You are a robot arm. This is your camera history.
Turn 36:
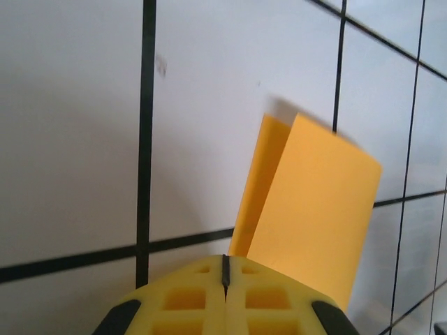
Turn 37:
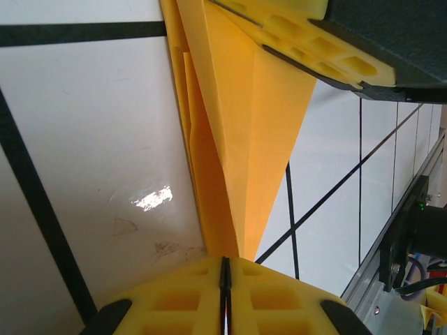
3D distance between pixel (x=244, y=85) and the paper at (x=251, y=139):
0.02 m
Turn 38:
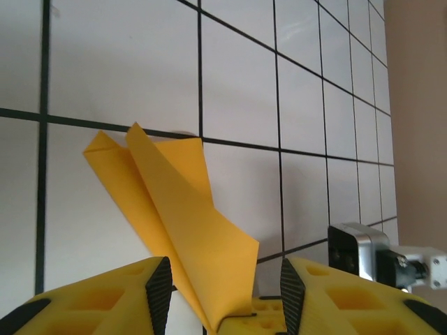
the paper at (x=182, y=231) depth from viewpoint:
0.16 m
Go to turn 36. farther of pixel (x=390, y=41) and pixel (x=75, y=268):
pixel (x=390, y=41)
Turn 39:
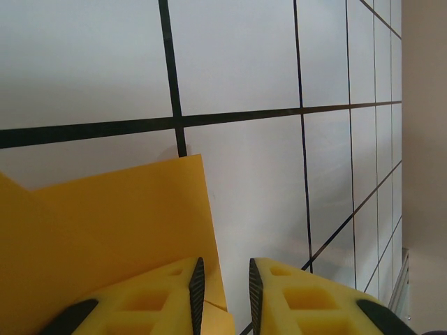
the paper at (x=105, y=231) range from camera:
0.07 m
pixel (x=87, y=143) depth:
0.07 m
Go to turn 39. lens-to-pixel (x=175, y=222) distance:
0.09 m
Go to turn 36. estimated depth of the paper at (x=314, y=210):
0.13 m
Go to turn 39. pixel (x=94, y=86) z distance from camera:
0.07 m
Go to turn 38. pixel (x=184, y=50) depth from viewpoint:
0.20 m
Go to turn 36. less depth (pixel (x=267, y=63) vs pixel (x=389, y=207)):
pixel (x=267, y=63)
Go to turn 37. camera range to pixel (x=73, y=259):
0.07 m
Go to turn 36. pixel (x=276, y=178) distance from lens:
0.11 m
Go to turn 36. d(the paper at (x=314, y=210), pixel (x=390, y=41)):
0.12 m
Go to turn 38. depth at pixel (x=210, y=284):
0.17 m
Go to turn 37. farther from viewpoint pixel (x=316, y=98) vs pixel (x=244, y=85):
pixel (x=316, y=98)
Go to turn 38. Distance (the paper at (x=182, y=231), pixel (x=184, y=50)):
0.13 m
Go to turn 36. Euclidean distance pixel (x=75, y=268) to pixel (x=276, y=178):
0.08 m
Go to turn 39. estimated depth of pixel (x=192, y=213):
0.10 m
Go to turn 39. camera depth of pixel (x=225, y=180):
0.12 m
